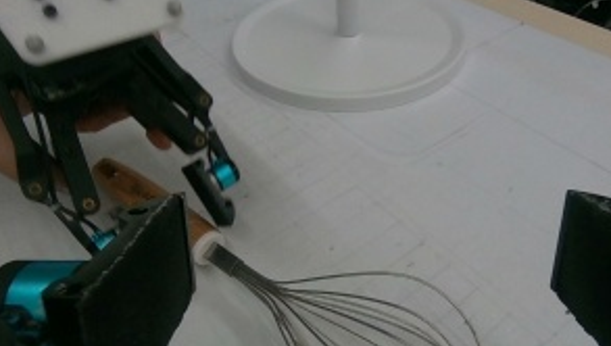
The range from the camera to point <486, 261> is 0.237 m.
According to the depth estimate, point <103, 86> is 0.223 m from the camera.
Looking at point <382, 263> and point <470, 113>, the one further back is point <470, 113>.
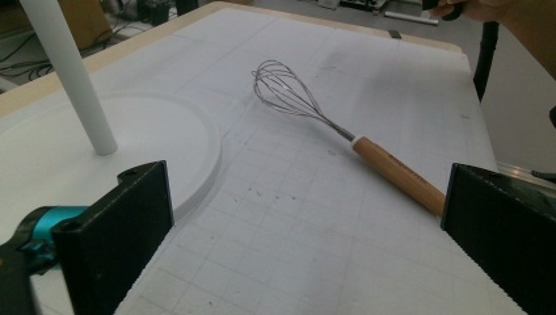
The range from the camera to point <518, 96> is 1.696 m.
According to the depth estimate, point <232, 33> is 0.527 m from the camera.
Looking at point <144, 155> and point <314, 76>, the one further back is point <314, 76>.
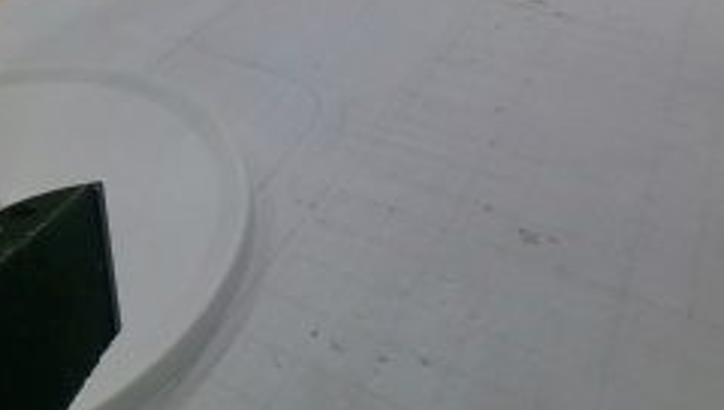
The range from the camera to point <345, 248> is 0.259 m.
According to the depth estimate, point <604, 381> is 0.221 m from the camera.
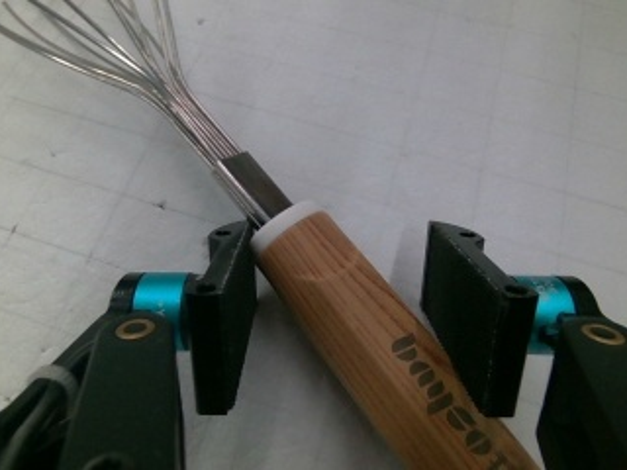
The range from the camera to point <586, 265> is 0.114 m.
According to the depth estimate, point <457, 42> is 0.142 m from the camera.
